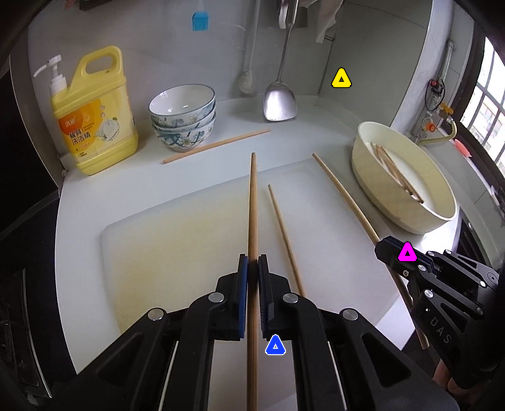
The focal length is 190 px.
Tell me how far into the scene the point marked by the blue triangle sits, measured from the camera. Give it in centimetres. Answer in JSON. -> {"value_cm": 15.9}
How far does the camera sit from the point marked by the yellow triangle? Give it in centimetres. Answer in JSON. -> {"value_cm": 43.8}
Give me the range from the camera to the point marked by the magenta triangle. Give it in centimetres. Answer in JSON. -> {"value_cm": 11.3}
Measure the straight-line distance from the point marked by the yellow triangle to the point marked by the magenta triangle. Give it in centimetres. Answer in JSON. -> {"value_cm": 56.3}
